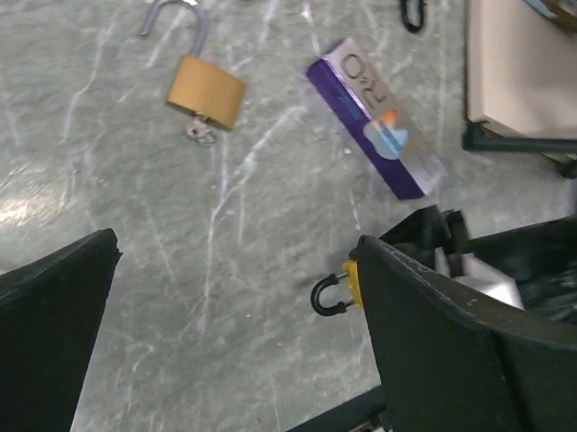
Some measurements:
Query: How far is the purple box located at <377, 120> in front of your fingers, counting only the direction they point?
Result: 26.7 cm
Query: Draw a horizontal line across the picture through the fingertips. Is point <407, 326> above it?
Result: no
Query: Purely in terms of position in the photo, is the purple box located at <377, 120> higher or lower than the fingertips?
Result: higher
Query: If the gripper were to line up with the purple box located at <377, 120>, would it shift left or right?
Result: right
